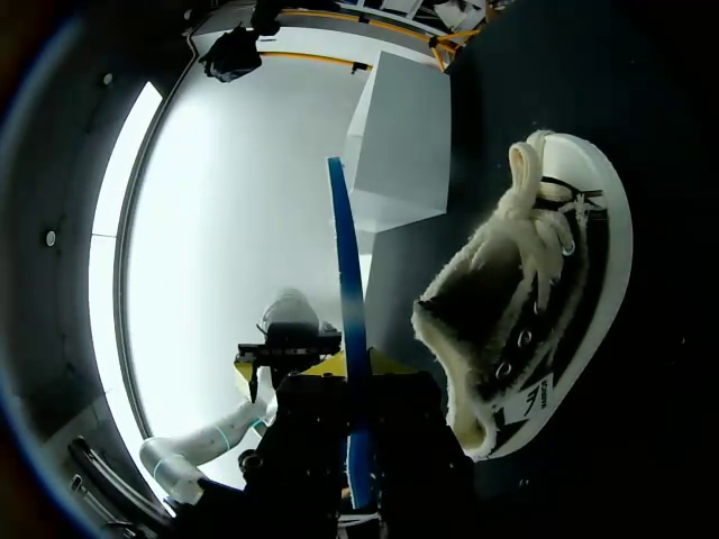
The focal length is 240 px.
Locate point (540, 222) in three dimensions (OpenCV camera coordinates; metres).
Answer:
(0.089, -0.022, 0.092)

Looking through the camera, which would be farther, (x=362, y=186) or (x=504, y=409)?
(x=362, y=186)

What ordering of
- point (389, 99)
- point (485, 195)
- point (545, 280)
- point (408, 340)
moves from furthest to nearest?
point (408, 340) → point (389, 99) → point (485, 195) → point (545, 280)

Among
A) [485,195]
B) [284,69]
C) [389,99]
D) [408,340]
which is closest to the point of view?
[485,195]

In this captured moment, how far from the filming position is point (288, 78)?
1309 millimetres

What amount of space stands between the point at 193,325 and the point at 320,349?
157.2 cm

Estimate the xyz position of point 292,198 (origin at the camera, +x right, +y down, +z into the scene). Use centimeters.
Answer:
(-44.1, -44.0, 143.9)

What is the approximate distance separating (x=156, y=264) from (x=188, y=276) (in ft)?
1.05

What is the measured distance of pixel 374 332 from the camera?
570mm

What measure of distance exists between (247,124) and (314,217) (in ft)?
2.89

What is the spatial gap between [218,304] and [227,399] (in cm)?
72.8

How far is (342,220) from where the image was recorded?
0.346 ft

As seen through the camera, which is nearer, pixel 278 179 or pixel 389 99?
pixel 389 99

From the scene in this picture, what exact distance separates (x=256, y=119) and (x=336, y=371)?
1.81m

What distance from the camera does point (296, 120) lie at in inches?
54.23

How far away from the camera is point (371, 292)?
655 mm

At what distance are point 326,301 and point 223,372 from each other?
0.93 metres

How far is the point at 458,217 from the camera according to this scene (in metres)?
0.29

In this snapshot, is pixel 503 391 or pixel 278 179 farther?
pixel 278 179

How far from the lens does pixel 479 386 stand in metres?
0.09

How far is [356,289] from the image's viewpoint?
9.5 cm

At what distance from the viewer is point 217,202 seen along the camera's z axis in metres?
1.34

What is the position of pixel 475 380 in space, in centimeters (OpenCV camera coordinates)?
(5.5, 5.4, 9.4)
